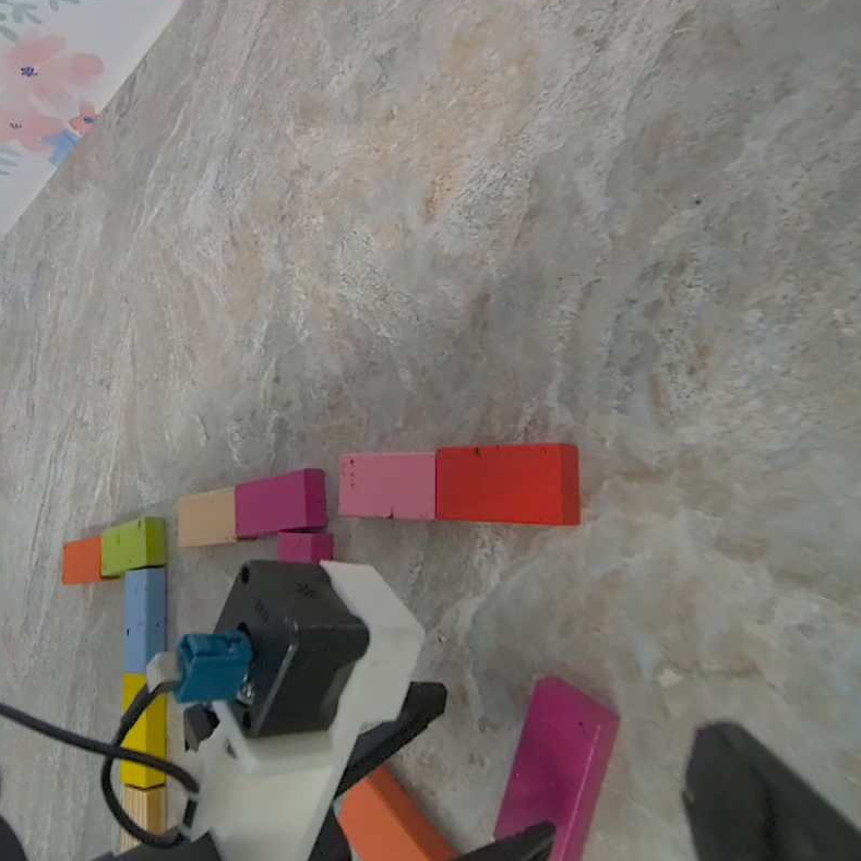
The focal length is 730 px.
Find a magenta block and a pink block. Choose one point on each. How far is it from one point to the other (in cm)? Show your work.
Magenta block: pixel (279, 502), depth ≈ 40.3 cm
Pink block: pixel (570, 730), depth ≈ 27.5 cm
Difference across the image ≈ 13.4 cm
Depth difference = 40.3 - 27.5 = 12.8 cm
Total distance = √(difference across the image² + depth difference²) = √(13.4² + 12.8²) = 18.5 cm
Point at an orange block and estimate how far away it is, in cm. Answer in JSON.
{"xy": [395, 839], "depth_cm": 31.5}
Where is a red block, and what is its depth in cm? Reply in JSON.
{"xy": [498, 485], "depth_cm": 30.7}
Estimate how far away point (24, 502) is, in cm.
67.2
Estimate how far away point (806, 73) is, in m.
0.263
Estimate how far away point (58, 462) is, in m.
0.634
